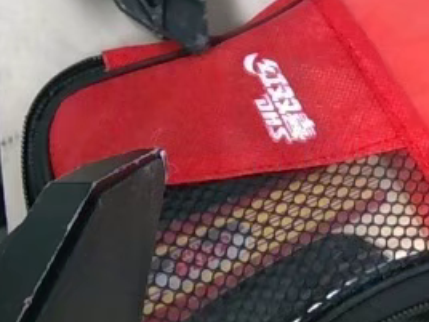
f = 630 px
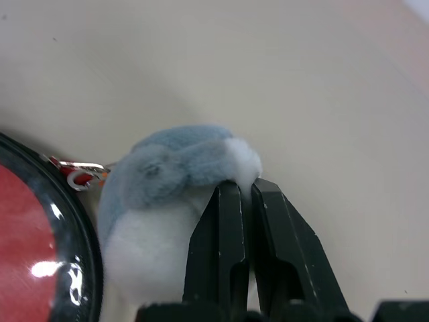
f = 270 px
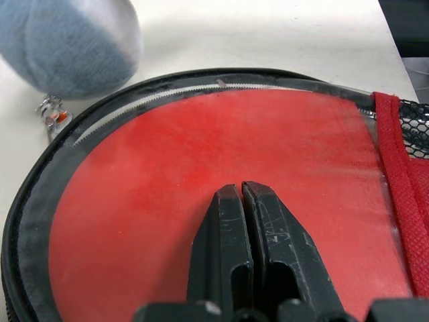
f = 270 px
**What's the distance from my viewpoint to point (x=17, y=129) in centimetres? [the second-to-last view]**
~15.7 centimetres

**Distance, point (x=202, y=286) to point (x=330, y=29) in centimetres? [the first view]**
~9.7 centimetres

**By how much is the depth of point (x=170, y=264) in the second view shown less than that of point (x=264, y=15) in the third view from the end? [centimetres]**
15.5 centimetres

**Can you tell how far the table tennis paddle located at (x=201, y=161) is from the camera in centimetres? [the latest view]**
~11.9 centimetres

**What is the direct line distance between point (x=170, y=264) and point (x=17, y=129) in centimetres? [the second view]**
~13.7 centimetres

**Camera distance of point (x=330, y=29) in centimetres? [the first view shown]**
~21.8 centimetres

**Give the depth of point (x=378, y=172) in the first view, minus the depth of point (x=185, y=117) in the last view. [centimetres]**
5.9 centimetres

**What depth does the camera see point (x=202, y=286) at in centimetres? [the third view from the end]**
~19.0 centimetres

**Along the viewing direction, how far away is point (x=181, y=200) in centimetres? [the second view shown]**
~8.7 centimetres

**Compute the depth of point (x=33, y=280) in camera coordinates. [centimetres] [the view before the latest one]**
~13.4 centimetres

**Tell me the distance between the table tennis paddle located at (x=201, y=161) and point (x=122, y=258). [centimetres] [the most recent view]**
~5.1 centimetres

